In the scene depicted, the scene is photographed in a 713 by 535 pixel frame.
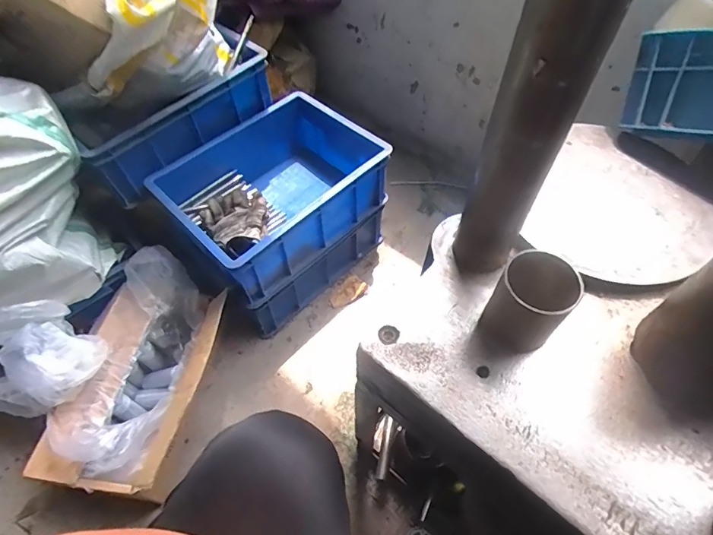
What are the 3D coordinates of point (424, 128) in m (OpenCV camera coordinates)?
(0.198, -0.406, 1.254)

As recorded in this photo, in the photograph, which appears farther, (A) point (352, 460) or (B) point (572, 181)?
(A) point (352, 460)

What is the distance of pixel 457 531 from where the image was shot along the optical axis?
72.1cm

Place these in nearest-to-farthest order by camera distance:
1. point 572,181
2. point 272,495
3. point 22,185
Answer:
point 272,495 < point 572,181 < point 22,185

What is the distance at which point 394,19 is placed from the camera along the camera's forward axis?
106.7 centimetres

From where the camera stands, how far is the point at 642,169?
0.563 meters

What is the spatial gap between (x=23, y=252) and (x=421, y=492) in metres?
0.784

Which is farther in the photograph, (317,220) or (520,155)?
(317,220)

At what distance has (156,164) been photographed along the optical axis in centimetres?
82.5

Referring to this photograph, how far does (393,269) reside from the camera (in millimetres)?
1036

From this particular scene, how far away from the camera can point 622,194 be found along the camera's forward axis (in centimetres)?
53.6

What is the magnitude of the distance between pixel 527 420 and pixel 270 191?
76.1cm

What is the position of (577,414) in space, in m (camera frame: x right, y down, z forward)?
(0.211, 0.140, 0.411)

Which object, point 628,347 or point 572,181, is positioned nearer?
point 628,347

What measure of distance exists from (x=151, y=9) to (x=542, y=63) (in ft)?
2.012

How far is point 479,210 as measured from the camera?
1.442 feet

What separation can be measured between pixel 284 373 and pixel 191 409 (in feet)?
0.626

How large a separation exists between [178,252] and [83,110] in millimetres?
388

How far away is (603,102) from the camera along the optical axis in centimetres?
83.3

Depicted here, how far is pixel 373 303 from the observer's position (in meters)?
0.981

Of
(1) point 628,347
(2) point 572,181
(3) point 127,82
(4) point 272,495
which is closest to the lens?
(4) point 272,495

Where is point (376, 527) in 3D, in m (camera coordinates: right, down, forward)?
(0.035, 0.446, 0.738)

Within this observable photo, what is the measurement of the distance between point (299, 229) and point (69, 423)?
51.3 centimetres
